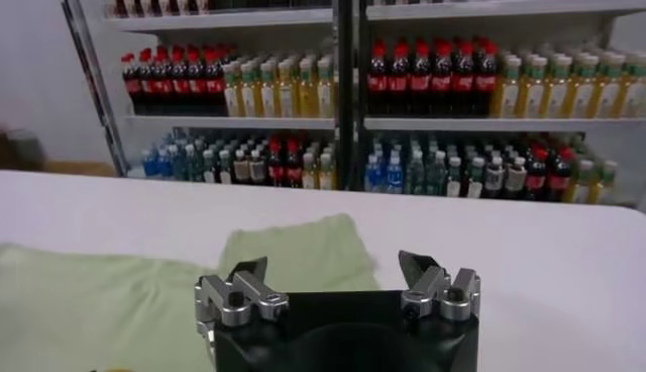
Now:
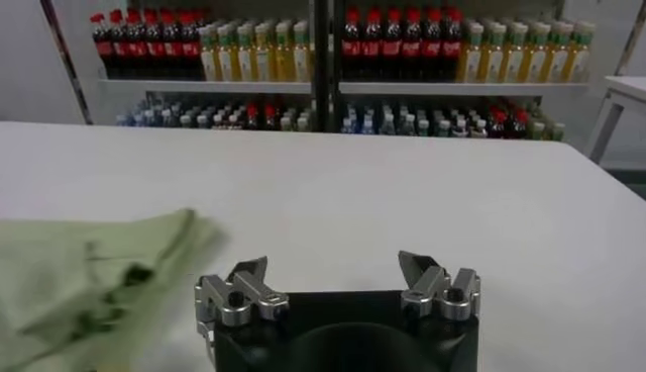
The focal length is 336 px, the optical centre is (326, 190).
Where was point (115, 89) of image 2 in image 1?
[142, 125]
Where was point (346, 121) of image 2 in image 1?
[372, 158]
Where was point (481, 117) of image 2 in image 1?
[520, 154]
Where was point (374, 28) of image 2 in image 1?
[402, 63]
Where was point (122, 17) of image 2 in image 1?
[151, 56]
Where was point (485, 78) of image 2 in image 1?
[523, 113]
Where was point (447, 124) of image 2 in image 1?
[481, 162]
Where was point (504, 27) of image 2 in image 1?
[544, 60]
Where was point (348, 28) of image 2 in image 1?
[374, 63]
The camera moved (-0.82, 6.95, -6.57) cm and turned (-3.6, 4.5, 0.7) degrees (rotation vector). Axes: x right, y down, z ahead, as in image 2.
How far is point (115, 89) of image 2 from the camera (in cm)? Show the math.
Match in image 1: (142, 125)
Lens distortion: small
Corrected for the turn = (142, 125) rotated by (3.6, -4.5, -0.7) degrees = (102, 102)
Disparity in x = 102 - 115 = -13 px
Pixels from centre = 102 - 326 = -224 px
Depth = (focal length × move right - pixels from centre × move ahead) / disparity = (336 × (-0.82) - (-224) × (-6.57)) / (-13) = (-275.52 - 1471.68) / (-13) = -1747.2 / (-13) = 134.4 cm
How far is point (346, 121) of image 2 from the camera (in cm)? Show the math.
Match in image 1: (372, 158)
Lens distortion: small
Corrected for the turn = (372, 158) rotated by (3.6, -4.5, -0.7) degrees = (345, 136)
Disparity in y = 136 - 121 = 15 px
Pixels from centre = 136 - 190 = -54 px
Depth = (focal length × move down - pixels from centre × move ahead) / disparity = (336 × 6.95 - (-54) × (-6.57)) / 15 = (2335.2 - 354.78) / 15 = 1980.42 / 15 = 132.0 cm
